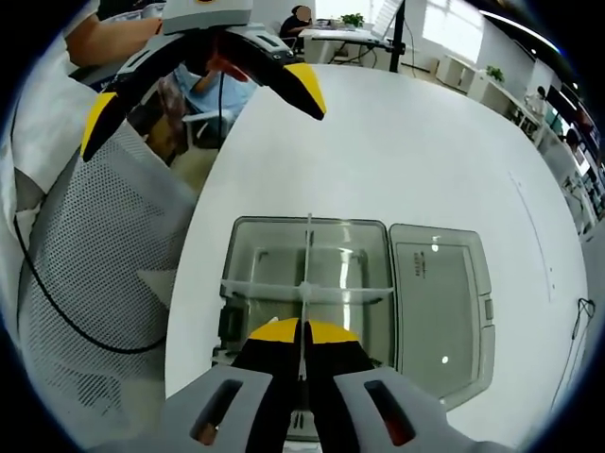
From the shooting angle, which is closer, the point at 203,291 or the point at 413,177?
the point at 203,291

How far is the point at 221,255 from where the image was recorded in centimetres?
18.4

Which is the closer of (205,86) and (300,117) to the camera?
(300,117)

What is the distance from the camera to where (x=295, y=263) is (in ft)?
0.572

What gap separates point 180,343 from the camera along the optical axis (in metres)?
0.141

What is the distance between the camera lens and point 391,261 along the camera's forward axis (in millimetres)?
130

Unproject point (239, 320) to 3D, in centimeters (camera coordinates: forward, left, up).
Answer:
(13.7, 4.9, -6.9)

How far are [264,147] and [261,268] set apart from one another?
0.171 meters

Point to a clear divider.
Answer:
(308,255)

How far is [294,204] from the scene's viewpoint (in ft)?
0.681

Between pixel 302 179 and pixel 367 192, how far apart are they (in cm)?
7.5

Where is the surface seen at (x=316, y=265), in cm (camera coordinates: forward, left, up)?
(17.3, -1.2, -3.1)

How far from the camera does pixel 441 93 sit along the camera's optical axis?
1.315 ft

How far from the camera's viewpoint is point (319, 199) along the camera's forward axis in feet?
0.685

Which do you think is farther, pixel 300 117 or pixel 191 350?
pixel 300 117

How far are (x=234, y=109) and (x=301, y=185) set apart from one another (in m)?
0.714

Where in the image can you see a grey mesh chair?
(94, 282)

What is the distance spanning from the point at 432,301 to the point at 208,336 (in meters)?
0.193

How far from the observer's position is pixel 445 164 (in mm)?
235
